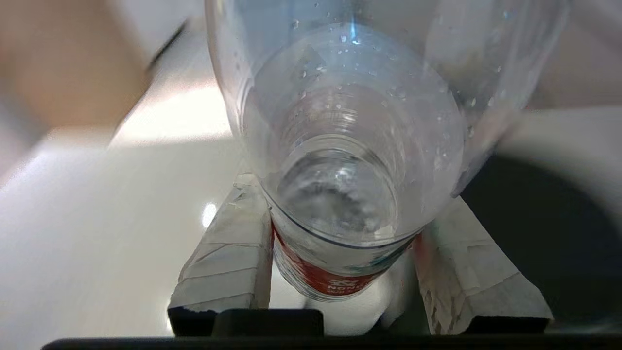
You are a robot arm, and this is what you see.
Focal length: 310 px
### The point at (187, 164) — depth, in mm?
Roughly 590 mm from the viewpoint.

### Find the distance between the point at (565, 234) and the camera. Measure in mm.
It's roughly 417 mm from the lens.

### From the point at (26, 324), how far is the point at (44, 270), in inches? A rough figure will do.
It's about 3 in.

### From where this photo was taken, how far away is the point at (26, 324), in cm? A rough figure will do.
Estimated at 40 cm.

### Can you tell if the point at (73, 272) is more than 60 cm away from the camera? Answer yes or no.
no

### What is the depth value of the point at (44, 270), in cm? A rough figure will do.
Roughly 46 cm from the viewpoint.

